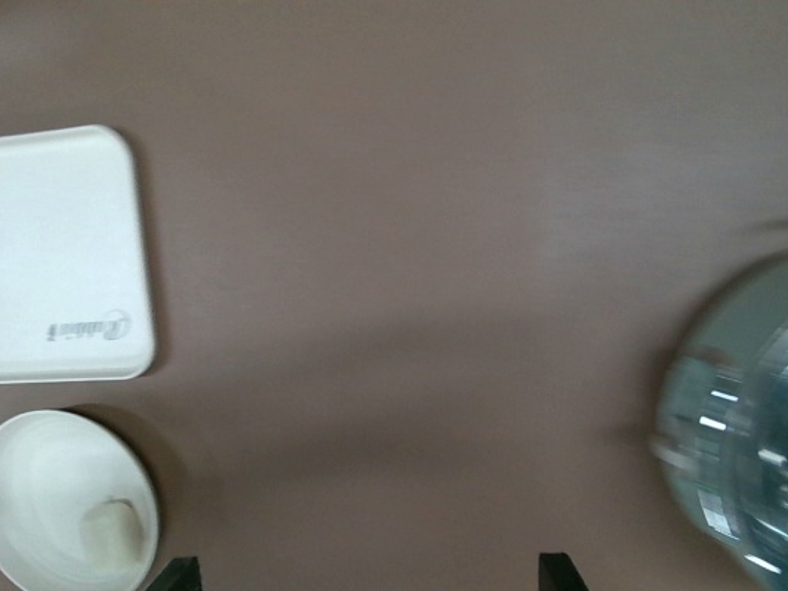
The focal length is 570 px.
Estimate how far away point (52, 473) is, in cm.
54.0
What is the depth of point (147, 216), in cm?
50.0
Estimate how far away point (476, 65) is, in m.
0.429
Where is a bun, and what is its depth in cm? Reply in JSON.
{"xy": [117, 531], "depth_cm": 53.3}
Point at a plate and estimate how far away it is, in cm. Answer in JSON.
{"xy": [21, 495], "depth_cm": 54.5}
